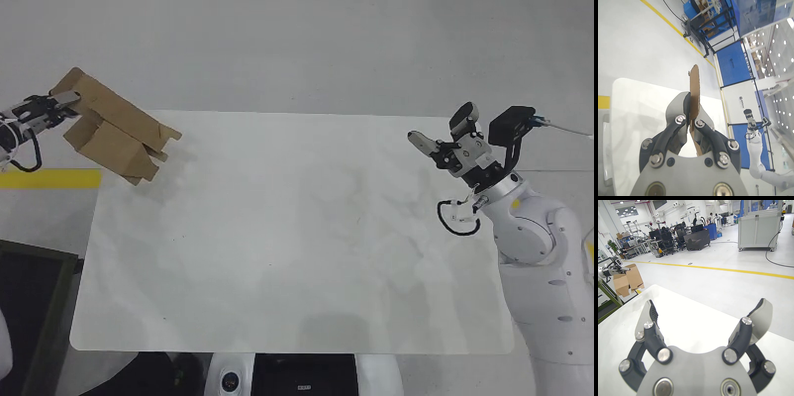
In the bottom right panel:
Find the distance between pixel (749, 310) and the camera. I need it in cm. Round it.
Estimated at 107 centimetres.
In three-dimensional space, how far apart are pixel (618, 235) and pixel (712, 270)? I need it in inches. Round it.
About 164 inches.
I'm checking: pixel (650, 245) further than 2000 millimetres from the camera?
yes
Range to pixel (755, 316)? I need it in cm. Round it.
Estimated at 8 centimetres.
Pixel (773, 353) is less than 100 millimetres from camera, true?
no
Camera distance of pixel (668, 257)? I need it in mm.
Around 3520 millimetres.
